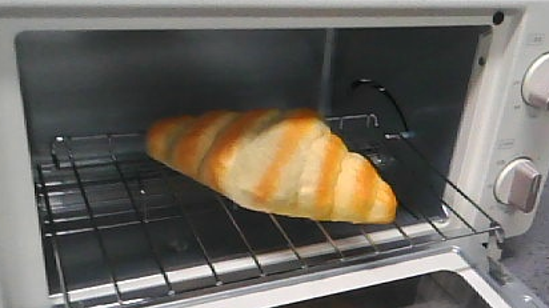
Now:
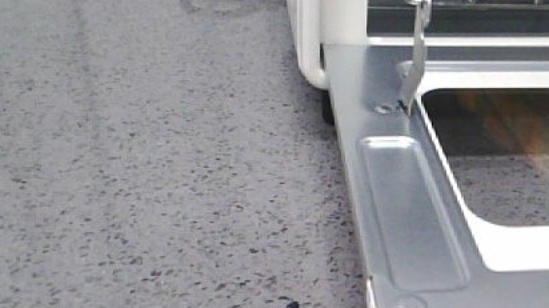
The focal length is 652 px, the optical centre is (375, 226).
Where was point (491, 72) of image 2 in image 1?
out of view
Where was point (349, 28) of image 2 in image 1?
[31, 296]
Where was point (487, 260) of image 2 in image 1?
out of view
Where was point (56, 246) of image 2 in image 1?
out of view
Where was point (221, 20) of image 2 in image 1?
out of view
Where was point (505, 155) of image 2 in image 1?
out of view
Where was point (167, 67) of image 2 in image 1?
out of view
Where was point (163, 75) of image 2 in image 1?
out of view
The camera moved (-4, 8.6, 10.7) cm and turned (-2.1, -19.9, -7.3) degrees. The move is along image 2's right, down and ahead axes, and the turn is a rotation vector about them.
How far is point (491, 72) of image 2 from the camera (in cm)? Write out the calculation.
In image 1: out of view, so can't triangulate
Depth by eye ≈ 25.6 cm
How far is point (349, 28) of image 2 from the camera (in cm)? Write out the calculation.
In image 1: (31, 296)
Lens distortion: small
Corrected for the turn = (31, 296) rotated by (2.1, 19.9, 7.3) degrees = (280, 240)
Parallax in y = 240 − 28 = 212 px
Pixels from centre = 240 − 226 = 14 px
Depth = (focal length × move down − pixels from centre × move ahead) / parallax = (652 × 8.6 − 14 × 10.7) / 212 = (5607.2 − 149.8) / 212 = 5457.4 / 212 = 25.7 cm
